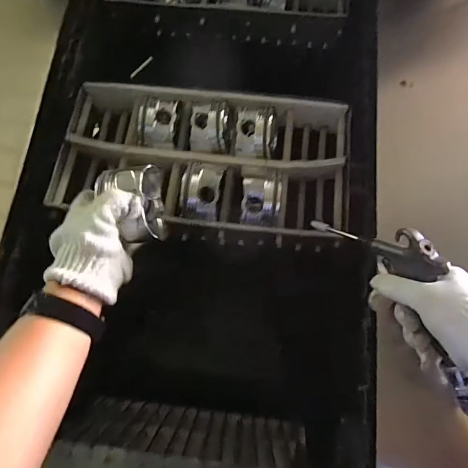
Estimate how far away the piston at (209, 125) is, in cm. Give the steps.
Edge pixels: (212, 103), (212, 153)
Physical size ≈ 7.3 cm
Apparent size = 153 − 103 = 50 px
Focal length ≈ 360 px
Distance from the camera = focal length × physical size ÷ apparent size = 360 × 7.3 ÷ 50 = 52.6 cm
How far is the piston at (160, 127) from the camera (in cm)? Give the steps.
Edge pixels: (158, 99), (158, 148)
Physical size ≈ 7.3 cm
Apparent size = 148 − 99 = 49 px
Distance from the camera = focal length × physical size ÷ apparent size = 360 × 7.3 ÷ 49 = 53.6 cm
